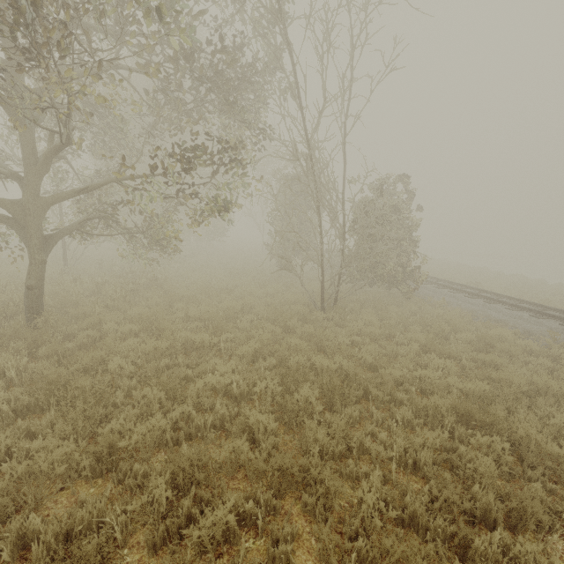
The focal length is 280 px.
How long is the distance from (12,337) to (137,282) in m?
5.10

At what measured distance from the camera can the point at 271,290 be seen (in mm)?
12773

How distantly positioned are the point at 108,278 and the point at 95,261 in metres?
5.18

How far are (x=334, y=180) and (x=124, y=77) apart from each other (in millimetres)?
6822

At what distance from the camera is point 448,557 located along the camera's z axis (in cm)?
317

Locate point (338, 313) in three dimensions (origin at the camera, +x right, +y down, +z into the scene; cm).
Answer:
(209, 115, 1037)

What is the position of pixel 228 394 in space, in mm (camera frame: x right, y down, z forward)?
(-1088, 2293, 5754)

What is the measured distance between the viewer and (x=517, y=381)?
623 centimetres

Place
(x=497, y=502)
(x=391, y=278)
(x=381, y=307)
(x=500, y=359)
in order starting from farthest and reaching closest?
(x=391, y=278) > (x=381, y=307) > (x=500, y=359) > (x=497, y=502)

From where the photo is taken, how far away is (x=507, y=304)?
41.3 ft

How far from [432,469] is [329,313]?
654 centimetres

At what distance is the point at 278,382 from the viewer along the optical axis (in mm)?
5863

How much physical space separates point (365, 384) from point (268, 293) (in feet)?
24.0

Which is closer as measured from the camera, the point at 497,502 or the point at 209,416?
the point at 497,502

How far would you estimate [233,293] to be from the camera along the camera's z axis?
1230 cm

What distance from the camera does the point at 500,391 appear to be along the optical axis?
19.8 ft

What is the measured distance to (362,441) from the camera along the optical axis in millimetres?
4438

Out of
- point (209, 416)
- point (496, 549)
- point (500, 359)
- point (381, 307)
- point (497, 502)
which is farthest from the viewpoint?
point (381, 307)

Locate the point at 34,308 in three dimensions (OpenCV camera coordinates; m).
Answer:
(-6.33, 0.69, 7.23)

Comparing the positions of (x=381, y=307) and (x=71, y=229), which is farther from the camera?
(x=381, y=307)

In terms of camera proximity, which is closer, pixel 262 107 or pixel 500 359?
pixel 500 359

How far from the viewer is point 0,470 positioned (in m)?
3.73
